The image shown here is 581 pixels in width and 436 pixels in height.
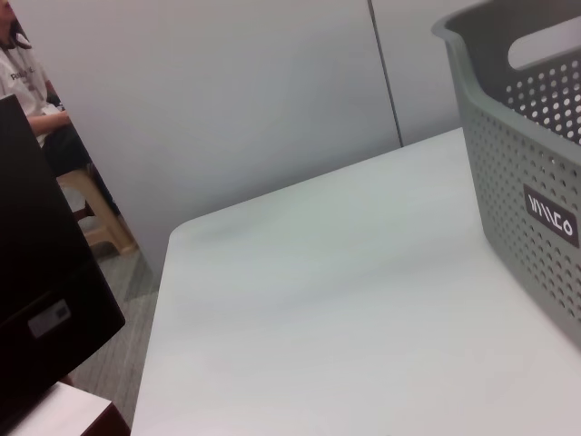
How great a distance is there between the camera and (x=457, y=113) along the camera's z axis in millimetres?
727

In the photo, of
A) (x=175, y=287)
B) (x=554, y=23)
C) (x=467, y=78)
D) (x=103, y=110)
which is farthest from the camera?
(x=103, y=110)

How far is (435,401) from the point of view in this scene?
1.164 feet

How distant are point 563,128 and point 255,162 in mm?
375

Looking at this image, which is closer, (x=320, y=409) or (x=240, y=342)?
(x=320, y=409)

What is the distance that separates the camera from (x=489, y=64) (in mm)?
452

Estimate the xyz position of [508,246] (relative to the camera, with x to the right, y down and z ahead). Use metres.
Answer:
(0.157, 0.019, 0.411)

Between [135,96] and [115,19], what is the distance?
89 millimetres

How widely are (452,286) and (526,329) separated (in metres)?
0.074

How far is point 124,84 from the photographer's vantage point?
2.172 ft

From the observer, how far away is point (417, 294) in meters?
0.450

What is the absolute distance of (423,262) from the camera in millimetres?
485

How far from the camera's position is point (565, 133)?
1.603 ft

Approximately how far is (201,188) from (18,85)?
1522 millimetres

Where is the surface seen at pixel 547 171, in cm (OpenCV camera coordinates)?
(13.7, -2.7, 30.3)

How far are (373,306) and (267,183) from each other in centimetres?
32.9

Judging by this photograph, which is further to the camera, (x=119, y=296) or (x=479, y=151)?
(x=119, y=296)

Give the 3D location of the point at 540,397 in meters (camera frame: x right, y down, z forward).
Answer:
(0.147, 0.106, 0.334)

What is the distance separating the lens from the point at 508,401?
0.339 m

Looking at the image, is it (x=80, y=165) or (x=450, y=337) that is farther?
(x=80, y=165)

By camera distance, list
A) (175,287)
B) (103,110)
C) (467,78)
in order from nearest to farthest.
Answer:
(467,78), (175,287), (103,110)

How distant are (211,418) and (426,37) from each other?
0.508 metres

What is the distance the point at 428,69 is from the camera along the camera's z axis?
696mm
